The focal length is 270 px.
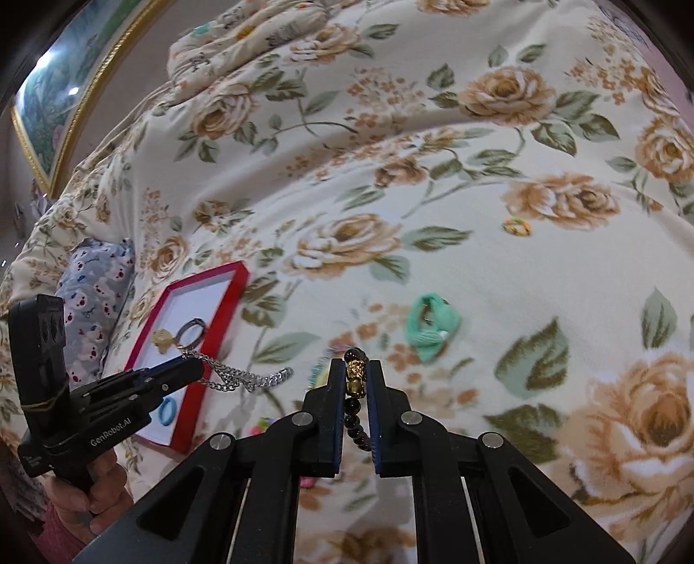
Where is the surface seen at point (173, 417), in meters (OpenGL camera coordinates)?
(-0.222, -0.149, -0.254)

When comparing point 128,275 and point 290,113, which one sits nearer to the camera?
point 290,113

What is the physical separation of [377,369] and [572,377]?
0.451ft

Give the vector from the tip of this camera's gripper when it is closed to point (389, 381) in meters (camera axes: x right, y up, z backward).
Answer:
(0.027, -0.025, -0.061)

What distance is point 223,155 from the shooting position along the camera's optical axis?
47.9cm

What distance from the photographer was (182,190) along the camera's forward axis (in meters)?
0.521

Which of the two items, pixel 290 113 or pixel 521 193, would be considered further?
pixel 290 113

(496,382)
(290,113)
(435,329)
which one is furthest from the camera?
(290,113)

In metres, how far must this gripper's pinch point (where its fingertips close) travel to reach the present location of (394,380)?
0.072

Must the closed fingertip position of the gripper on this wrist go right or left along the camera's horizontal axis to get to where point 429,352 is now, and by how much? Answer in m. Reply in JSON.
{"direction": "right", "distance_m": 0.055}

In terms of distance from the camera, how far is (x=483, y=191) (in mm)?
280

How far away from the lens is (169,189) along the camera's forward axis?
520mm

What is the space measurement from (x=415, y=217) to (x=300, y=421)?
0.278 meters

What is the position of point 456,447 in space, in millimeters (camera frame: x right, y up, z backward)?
(29, -42, -63)

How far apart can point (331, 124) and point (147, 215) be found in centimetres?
55.8

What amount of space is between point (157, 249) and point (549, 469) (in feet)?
2.816

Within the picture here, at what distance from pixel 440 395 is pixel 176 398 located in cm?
31.3

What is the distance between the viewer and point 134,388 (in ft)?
0.412

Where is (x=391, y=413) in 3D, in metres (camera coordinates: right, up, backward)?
(0.012, -0.036, -0.078)

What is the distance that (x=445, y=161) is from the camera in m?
0.349

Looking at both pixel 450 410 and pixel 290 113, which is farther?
pixel 290 113

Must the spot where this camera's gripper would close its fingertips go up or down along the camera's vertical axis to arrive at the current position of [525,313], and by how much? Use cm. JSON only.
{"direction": "up", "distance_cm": 2.4}

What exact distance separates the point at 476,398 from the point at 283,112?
0.561m

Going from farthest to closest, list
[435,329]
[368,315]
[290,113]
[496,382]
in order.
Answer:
[290,113], [368,315], [435,329], [496,382]

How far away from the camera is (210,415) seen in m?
0.237

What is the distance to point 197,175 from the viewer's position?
502 millimetres

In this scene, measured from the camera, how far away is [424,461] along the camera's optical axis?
0.055 meters
